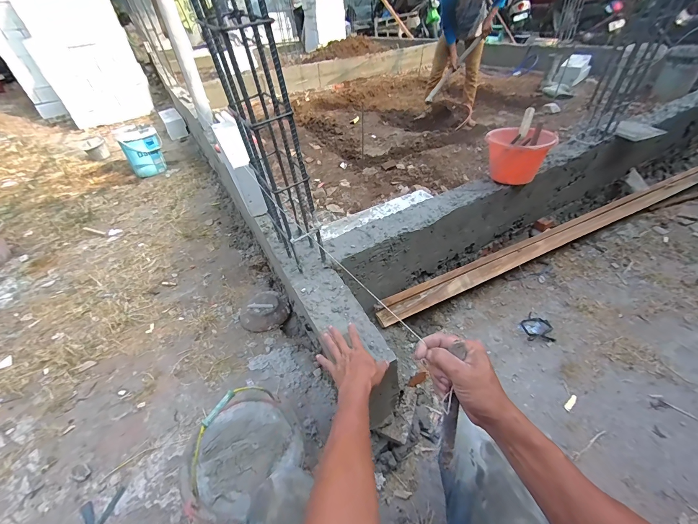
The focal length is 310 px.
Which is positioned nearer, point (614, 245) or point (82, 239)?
point (614, 245)

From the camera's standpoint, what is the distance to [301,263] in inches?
35.65

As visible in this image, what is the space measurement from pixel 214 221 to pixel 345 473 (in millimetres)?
1787

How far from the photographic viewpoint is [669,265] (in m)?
1.281

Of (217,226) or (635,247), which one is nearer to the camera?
(635,247)

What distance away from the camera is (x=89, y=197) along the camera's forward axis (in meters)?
2.213

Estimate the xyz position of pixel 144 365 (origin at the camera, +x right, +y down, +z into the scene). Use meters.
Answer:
(-0.755, 0.381, 1.125)

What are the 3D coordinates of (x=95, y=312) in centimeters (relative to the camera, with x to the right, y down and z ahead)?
(-111.8, 22.2, 134.4)

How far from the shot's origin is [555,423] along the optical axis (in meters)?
0.838

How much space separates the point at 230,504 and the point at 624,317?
53.53 inches

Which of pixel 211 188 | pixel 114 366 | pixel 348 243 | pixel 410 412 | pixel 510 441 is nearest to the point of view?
pixel 510 441

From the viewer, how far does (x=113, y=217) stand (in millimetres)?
1974

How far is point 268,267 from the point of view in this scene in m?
1.482

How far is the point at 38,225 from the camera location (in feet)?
6.449

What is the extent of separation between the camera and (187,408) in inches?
39.12

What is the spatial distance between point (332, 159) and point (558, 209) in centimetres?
135.8

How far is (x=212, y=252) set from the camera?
165.0 cm

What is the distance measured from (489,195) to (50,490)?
5.238 feet

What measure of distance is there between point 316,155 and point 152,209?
115.3 centimetres

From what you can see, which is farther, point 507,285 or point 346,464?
point 507,285

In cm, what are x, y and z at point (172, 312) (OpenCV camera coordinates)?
(-76.7, 22.1, 132.6)

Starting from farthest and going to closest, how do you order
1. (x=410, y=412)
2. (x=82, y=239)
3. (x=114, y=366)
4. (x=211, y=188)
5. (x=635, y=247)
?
(x=211, y=188) > (x=82, y=239) > (x=635, y=247) > (x=114, y=366) > (x=410, y=412)

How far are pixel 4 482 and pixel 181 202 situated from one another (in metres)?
1.595
